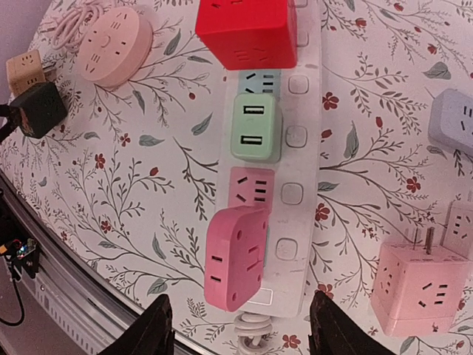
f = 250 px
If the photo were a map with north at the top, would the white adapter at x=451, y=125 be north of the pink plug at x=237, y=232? Yes.
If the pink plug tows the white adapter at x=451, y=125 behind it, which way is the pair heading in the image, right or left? Left.
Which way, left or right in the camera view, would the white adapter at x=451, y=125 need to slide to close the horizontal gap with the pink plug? Left.
